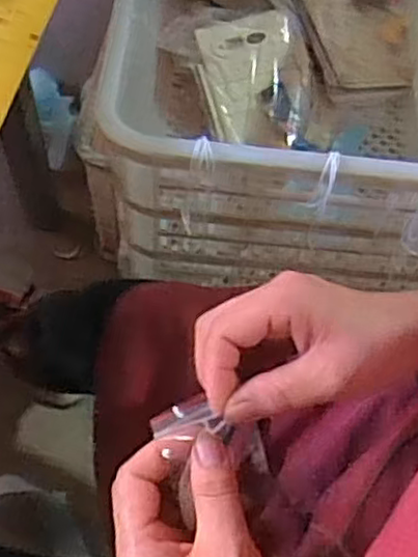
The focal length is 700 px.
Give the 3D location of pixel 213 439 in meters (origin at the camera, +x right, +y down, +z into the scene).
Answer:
(0.003, 0.088, 0.403)

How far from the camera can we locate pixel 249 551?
366 millimetres

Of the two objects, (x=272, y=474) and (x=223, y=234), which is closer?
(x=272, y=474)

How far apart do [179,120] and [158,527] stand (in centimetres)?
67.6

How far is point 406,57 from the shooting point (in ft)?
3.292

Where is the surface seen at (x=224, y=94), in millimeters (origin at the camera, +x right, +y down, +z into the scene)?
(21, -250, 929)

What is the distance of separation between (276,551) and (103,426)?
0.189 meters

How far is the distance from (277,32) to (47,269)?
58.5 cm

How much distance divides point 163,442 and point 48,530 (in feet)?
2.465

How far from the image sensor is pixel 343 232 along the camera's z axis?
70.0cm

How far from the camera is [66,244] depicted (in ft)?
4.121

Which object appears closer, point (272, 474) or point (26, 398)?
point (272, 474)

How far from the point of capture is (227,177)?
0.620 m

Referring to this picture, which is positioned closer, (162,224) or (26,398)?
(162,224)

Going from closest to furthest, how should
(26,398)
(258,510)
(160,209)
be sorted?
(258,510) < (160,209) < (26,398)

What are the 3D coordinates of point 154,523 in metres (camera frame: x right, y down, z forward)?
(-0.028, 0.126, 0.382)

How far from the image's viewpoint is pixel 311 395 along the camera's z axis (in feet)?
1.263

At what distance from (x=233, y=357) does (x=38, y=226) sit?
3.078 feet

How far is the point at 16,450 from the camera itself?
1149 millimetres

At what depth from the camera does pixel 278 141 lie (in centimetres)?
93.6

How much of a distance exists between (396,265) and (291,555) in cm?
35.3

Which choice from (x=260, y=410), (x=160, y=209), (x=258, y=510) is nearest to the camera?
(x=260, y=410)

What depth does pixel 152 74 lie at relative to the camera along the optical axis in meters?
0.930
